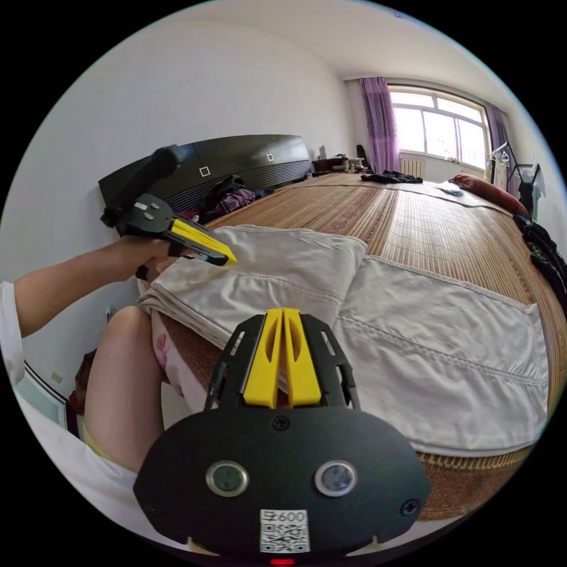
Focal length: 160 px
<question>Is the spot at pixel x=326, y=146 more remote from the camera than the spot at pixel x=391, y=277? Reply YES or NO.</question>
<answer>YES.</answer>
<question>In terms of depth, which comes first from the camera: the spot at pixel x=351, y=318 or the spot at pixel x=290, y=191?</question>
<answer>The spot at pixel x=351, y=318.</answer>
<question>How far is the spot at pixel x=175, y=276 from me, looking through this camera?</question>
<answer>0.357 meters.</answer>
<question>Work out how far the spot at pixel x=290, y=191 is from the spot at pixel x=351, y=318.</question>
<answer>1.041 meters.</answer>
<question>Taking depth into account, what's the distance between the spot at pixel x=391, y=277 and the spot at pixel x=326, y=146?</question>
<answer>2.984 meters.</answer>
<question>Say the depth of the spot at pixel x=349, y=284.</question>
<answer>0.237 meters.</answer>
<question>Tell me the distance between the spot at pixel x=414, y=274 and the spot at pixel x=175, y=276.</question>
<answer>0.512 meters.</answer>
